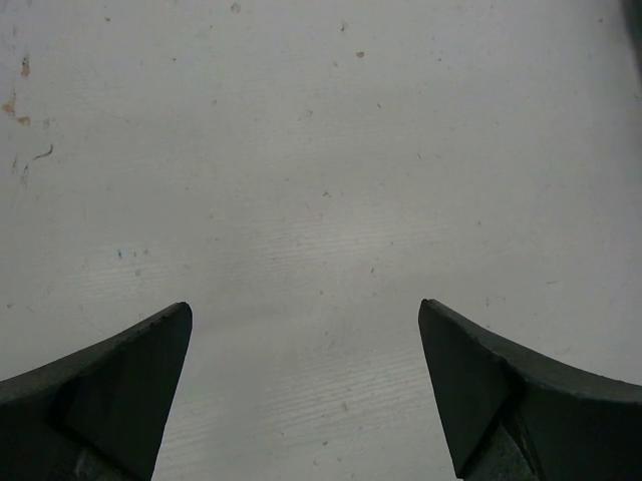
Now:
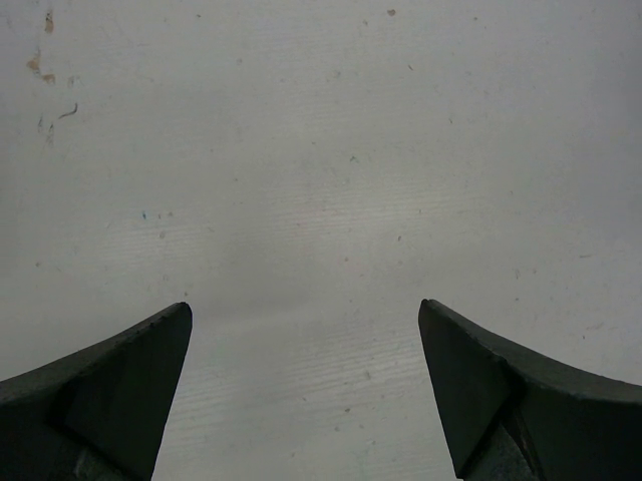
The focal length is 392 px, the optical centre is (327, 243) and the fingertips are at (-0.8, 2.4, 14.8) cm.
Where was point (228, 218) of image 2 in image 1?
[203, 255]
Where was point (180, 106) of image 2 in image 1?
[155, 146]
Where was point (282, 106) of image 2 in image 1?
[256, 145]
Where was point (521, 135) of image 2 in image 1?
[486, 169]
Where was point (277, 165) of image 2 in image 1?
[252, 202]
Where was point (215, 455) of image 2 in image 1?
out of view
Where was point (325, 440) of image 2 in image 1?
[303, 475]
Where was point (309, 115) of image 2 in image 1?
[282, 153]
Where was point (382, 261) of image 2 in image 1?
[356, 293]
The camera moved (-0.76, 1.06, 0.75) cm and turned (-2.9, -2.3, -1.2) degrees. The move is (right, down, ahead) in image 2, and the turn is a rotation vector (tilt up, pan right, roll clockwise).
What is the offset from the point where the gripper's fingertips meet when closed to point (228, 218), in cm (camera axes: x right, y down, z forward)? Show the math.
Same point in image 1: (203, 255)
Lens distortion: small
With the camera's turn undone = (203, 255) rotated by (2.9, 2.3, 1.2) degrees = (220, 233)
Disparity in y = 233 - 218 = 15 px
Pixels from centre = 233 - 243 = -10 px
Depth = (focal length * move down - pixels from centre * move ahead) / disparity = (392 * 1.06 - (-10) * 0.75) / 15 = (415.52 - (-7.5)) / 15 = 423.02 / 15 = 28.2 cm
Right of the camera = (x - centre x) * depth / focal length = (228 - 327) * 28.2 / 392 = -7.1 cm
Down from the camera = (y - centre y) * depth / focal length = (218 - 243) * 28.2 / 392 = -1.8 cm
Offset = (right, down, depth) - fingertips = (-7.1, -1.8, 28.2) - (-0.8, 2.4, 14.8) = (-6.3, -4.2, 13.4) cm
Would closing now pinch that exact spot? no
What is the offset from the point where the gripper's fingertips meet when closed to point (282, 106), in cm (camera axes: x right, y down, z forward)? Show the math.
Same point in image 1: (256, 145)
Lens distortion: small
With the camera's turn undone = (256, 145) rotated by (2.9, 2.3, 1.2) degrees = (274, 123)
Disparity in y = 123 - 106 = 17 px
Pixels from centre = 123 - 243 = -120 px
Depth = (focal length * move down - pixels from centre * move ahead) / disparity = (392 * 1.06 - (-120) * 0.75) / 17 = (415.52 - (-90)) / 17 = 505.52 / 17 = 29.7 cm
Right of the camera = (x - centre x) * depth / focal length = (282 - 327) * 29.7 / 392 = -3.4 cm
Down from the camera = (y - centre y) * depth / focal length = (106 - 243) * 29.7 / 392 = -10.4 cm
Offset = (right, down, depth) - fingertips = (-3.4, -10.4, 29.7) - (-0.8, 2.4, 14.8) = (-2.6, -12.8, 14.9) cm
Would closing now pinch that exact spot? no
